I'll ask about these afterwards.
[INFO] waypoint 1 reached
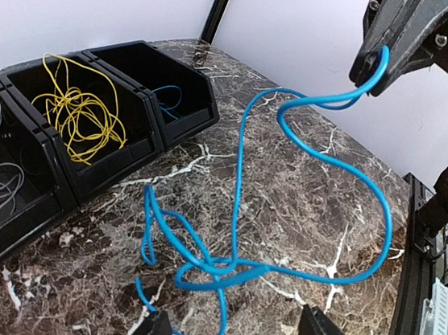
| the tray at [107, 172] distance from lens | 244 mm |
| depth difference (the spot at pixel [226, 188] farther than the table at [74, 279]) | 146 mm |
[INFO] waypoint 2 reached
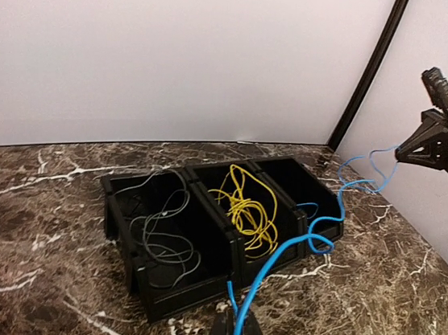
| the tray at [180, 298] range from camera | 263 mm |
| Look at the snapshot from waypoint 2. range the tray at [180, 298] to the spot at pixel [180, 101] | 426 mm |
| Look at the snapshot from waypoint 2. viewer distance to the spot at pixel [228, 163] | 435 mm |
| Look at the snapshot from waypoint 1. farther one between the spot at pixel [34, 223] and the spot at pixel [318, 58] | the spot at pixel [318, 58] |
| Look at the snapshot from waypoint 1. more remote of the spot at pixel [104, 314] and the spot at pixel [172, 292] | the spot at pixel [172, 292] |
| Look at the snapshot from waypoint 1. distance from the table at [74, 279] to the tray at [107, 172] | 103 mm |
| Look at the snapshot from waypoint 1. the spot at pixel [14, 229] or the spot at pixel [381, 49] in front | the spot at pixel [381, 49] |
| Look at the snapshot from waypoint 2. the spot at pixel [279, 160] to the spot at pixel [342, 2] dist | 480 mm |
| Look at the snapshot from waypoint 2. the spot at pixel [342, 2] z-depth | 592 mm |
